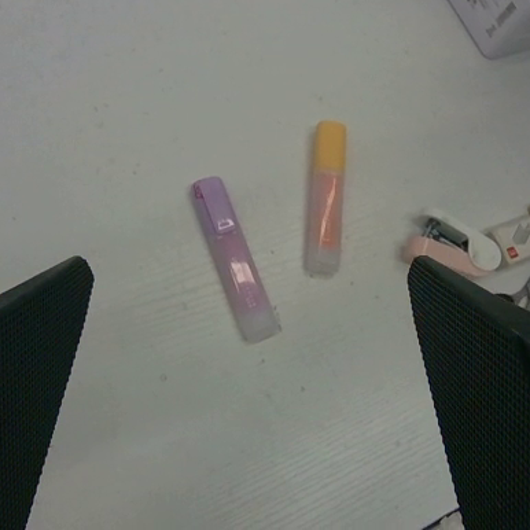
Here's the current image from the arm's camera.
Of the lilac highlighter at [240, 279] or the orange highlighter at [328, 158], which one would someone be wrong to call the one on the right in this photo?
(a) the lilac highlighter (b) the orange highlighter
(a) the lilac highlighter
Trading the positions of the lilac highlighter at [240, 279] and the orange highlighter at [328, 158], which of them, the orange highlighter at [328, 158] or the lilac highlighter at [240, 279], moves to the right?
(a) the lilac highlighter (b) the orange highlighter
(a) the lilac highlighter
